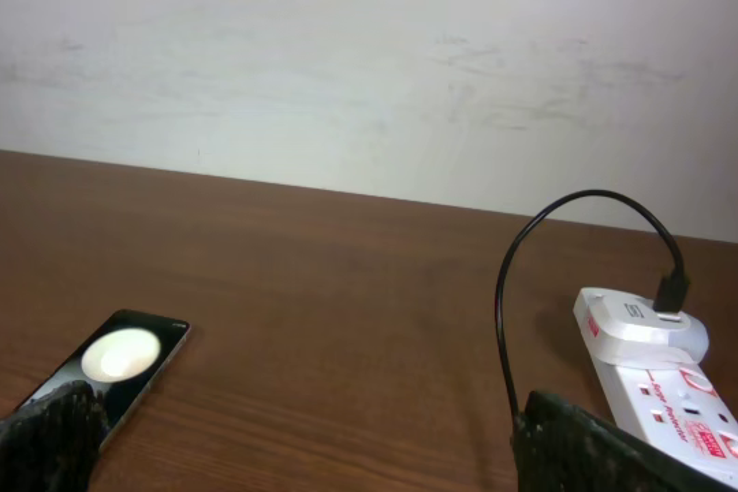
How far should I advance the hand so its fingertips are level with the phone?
19 cm

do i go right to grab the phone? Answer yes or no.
No

